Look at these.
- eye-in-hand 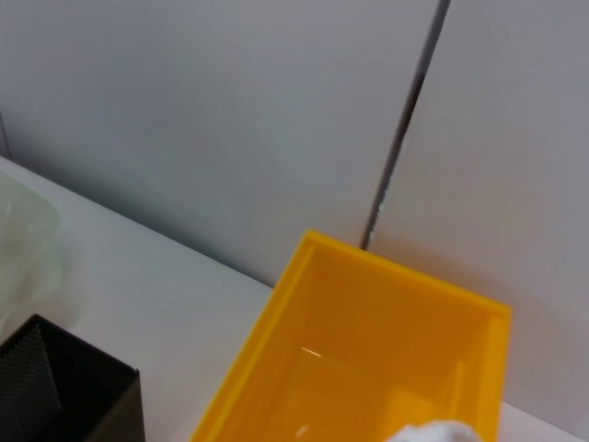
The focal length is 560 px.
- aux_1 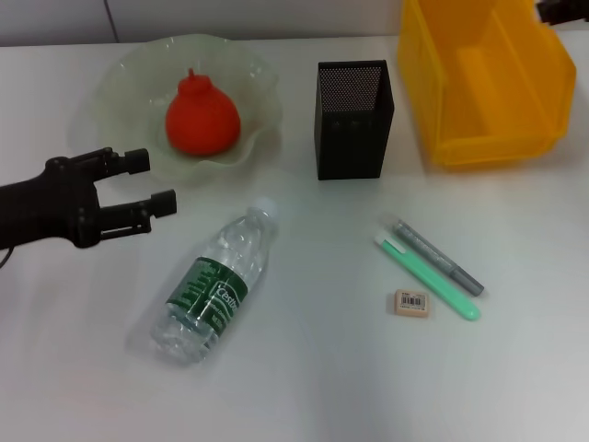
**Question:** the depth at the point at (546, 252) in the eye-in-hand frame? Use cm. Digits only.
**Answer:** 36.7

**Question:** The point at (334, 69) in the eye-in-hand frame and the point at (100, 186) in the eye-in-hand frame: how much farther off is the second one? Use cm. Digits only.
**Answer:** 19.7

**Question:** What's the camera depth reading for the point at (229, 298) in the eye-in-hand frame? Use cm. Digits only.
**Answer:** 48.4

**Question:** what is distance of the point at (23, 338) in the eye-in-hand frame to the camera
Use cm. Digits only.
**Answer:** 31.2

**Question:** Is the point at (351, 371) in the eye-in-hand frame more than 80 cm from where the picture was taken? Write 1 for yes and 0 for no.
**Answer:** 0

